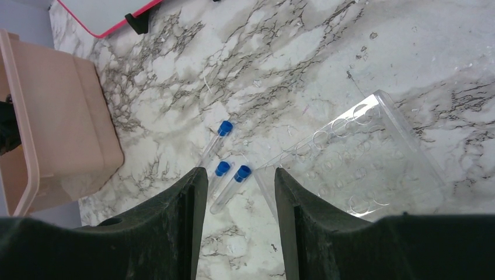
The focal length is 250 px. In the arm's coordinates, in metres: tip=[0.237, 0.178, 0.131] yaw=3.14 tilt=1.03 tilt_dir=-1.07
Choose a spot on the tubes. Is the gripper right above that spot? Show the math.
Tubes: at (219, 175)
Spot straight below the gripper: (321, 158)
Error right in the picture: about -0.127 m
Error up in the picture: about -0.026 m
Picture right, in the arm's axes = (cos(yaw), sin(yaw)) = (cos(3.14), sin(3.14)) = (-1.000, 0.002)
Picture up, in the arm's axes = (-sin(yaw), cos(yaw)) = (-0.002, -1.000)
Move = error right * picture right + error up * picture up = -0.127 * (-1.000, 0.002) + (-0.026) * (-0.002, -1.000) = (0.127, 0.026) m
Target = tip + move = (0.237, 0.178) + (0.127, 0.026) = (0.364, 0.204) m
Distance to move = sqrt(0.127^2 + 0.026^2) = 0.130 m
Lined up (within 0.02 m)? 0.130 >= 0.02, so no
